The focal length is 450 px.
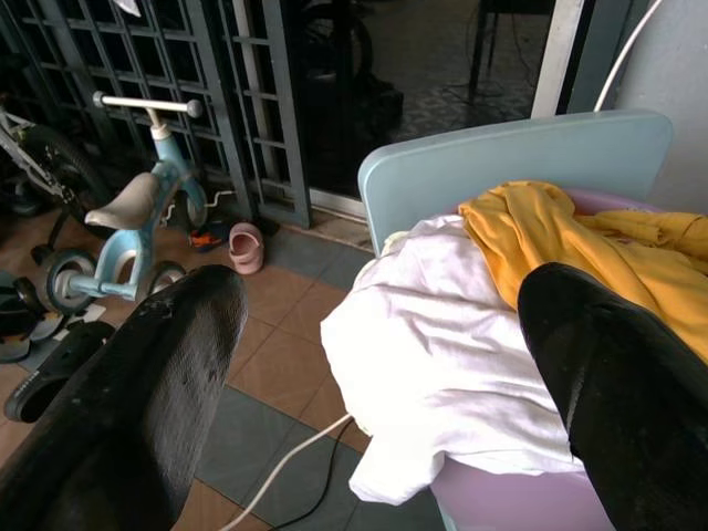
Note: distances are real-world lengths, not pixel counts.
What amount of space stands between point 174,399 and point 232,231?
4.069 feet

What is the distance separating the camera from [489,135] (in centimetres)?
46.6

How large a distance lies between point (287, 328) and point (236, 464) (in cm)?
32.4

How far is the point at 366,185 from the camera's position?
46.9cm

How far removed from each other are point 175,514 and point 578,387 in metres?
0.07

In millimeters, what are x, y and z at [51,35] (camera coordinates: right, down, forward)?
(-897, -658, 1298)

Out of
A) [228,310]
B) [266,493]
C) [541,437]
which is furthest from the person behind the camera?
[266,493]

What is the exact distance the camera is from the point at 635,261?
0.30 metres

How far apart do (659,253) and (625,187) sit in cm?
27.2

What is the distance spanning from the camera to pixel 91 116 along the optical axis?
1448mm

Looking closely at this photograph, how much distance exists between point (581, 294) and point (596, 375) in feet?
0.05

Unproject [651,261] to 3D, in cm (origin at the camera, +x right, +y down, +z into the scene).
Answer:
(19.1, -0.1, 29.5)

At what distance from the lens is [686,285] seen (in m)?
0.27

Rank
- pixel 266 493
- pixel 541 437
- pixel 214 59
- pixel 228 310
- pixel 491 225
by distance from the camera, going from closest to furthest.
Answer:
pixel 228 310, pixel 541 437, pixel 491 225, pixel 266 493, pixel 214 59

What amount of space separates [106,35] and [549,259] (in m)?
1.39

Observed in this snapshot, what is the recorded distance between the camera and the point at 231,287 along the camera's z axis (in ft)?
0.32

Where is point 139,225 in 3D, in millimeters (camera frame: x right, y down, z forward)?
(-539, -93, 1094)

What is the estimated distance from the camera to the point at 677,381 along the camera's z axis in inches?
2.40

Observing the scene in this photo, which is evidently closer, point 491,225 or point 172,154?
point 491,225

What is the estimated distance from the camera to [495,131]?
0.47 metres

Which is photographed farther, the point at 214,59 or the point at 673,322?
the point at 214,59

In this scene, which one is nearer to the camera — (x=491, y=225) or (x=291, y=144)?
(x=491, y=225)

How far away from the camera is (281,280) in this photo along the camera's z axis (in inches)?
47.26
